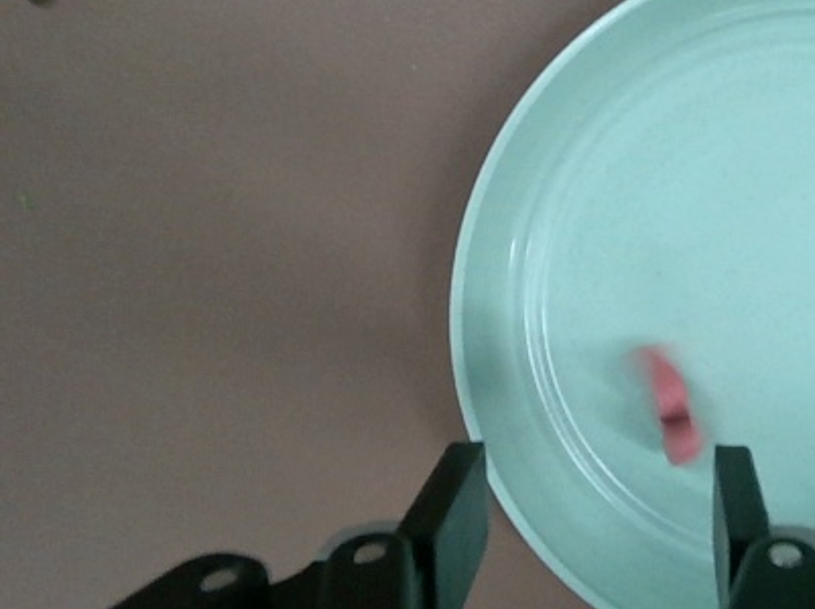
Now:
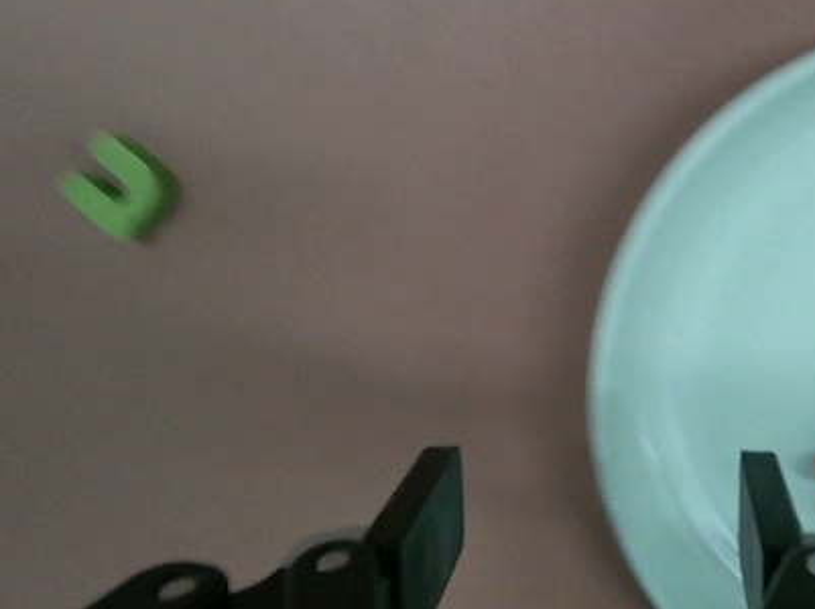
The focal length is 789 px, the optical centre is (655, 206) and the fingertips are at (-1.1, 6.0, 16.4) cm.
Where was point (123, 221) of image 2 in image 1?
out of view
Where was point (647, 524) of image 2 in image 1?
[500, 436]
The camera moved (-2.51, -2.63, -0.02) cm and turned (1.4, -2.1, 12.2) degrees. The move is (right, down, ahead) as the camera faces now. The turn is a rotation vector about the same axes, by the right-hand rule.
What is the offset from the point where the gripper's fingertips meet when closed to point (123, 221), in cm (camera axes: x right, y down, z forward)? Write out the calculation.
Match in image 1: out of view, so can't triangulate
Estimated depth ≈ 22.5 cm
Right of the camera ≈ -15.4 cm
Down from the camera ≈ 0.4 cm
From the fingertips = (right, down, depth) - fingertips = (-15.4, 0.4, 22.5) - (-1.1, 6.0, 16.4) = (-14.3, -5.6, 6.1) cm
Is that point where the fingertips would close? no
